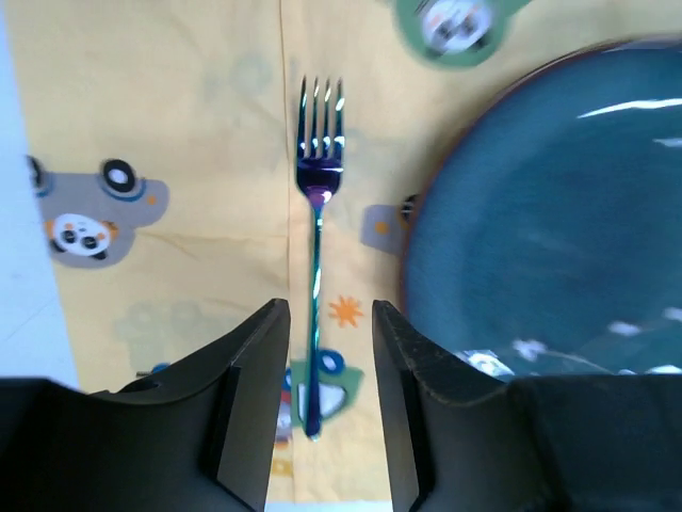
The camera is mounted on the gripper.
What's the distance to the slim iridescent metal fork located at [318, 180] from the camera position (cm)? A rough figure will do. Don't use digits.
Twenty-one centimetres
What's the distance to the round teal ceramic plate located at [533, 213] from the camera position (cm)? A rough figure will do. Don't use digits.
Twenty-two centimetres
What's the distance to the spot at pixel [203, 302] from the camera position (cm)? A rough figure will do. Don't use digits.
Twenty-four centimetres
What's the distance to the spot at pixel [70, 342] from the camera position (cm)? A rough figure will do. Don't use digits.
Twenty-four centimetres
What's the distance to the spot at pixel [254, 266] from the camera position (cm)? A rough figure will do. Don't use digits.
Twenty-three centimetres
